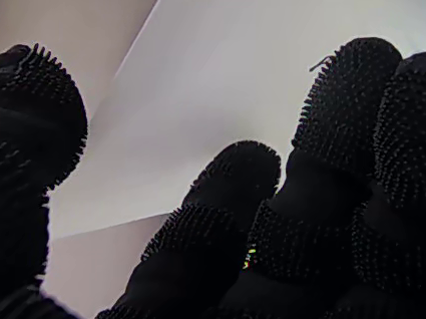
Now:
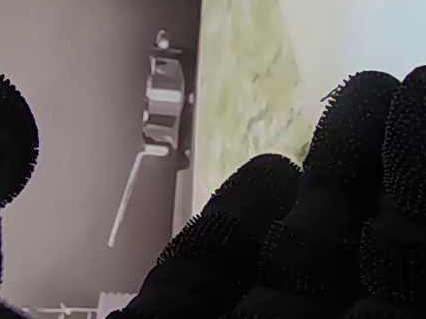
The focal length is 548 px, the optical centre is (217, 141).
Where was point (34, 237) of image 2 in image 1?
out of view
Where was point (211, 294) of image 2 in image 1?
on the gripper
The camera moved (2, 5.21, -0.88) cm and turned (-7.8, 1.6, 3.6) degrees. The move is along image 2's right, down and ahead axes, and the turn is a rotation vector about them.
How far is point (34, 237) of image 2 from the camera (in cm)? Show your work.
Match in image 1: out of view, so can't triangulate
Depth ≈ 59.3 cm
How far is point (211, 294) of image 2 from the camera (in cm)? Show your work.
Match in image 1: it moves with the camera, so can't triangulate
Depth ≈ 10.3 cm
